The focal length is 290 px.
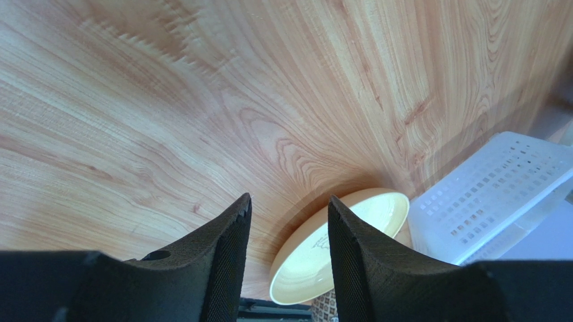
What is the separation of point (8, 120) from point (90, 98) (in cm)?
3.2

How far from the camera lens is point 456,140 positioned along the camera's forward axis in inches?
14.70

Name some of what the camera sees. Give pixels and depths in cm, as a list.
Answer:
- yellow plate [306, 264]: 37.9 cm

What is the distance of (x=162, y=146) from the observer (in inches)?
6.62

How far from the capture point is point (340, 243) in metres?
0.108

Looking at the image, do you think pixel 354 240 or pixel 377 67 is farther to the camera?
pixel 377 67

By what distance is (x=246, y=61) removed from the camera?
16.1 centimetres

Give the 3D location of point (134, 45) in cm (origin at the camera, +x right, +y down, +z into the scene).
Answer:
(-7.0, -5.3, 12.9)

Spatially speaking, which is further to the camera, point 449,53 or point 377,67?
point 449,53

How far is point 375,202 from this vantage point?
1.093ft

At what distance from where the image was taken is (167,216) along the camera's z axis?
206 millimetres

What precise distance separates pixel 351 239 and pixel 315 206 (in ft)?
0.691

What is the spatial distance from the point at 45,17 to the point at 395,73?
0.701ft

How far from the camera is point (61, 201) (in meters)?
0.159

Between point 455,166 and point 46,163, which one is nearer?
point 46,163

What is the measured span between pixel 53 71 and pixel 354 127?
0.659 feet

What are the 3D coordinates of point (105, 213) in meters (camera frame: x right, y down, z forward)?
(-0.114, 0.031, 0.178)

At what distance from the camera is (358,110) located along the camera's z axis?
9.29 inches
